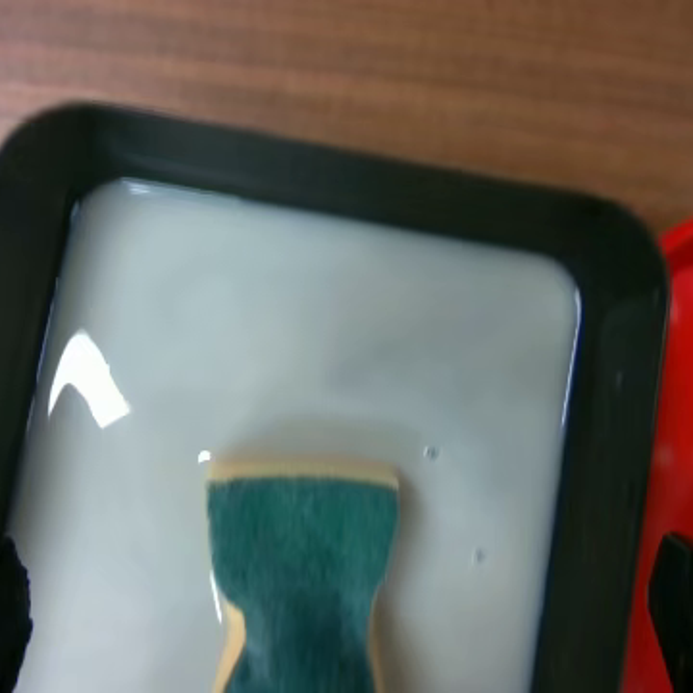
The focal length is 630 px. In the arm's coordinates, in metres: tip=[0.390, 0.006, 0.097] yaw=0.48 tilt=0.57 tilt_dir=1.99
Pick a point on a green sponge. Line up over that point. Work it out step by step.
Green sponge: pixel (303, 513)
Where the gripper would land: (325, 500)
Gap right in the picture: about -0.006 m
Gap up in the picture: about -0.003 m
Picture right, in the arm's axes = (cos(yaw), sin(yaw)) = (cos(0.48), sin(0.48)) = (0.887, 0.462)
Picture up, in the arm's axes = (-sin(yaw), cos(yaw)) = (-0.462, 0.887)
Move = gap right * picture right + gap up * picture up = -0.006 * (0.887, 0.462) + (-0.003) * (-0.462, 0.887) = (-0.004, -0.005) m
Goal = tip + move = (0.390, 0.006) + (-0.004, -0.005) = (0.386, 0.001) m
Length of the move = sqrt((-0.004)^2 + (-0.005)^2) = 0.006 m
Lined up to begin with (within 0.02 m)? 0.006 < 0.02, so yes
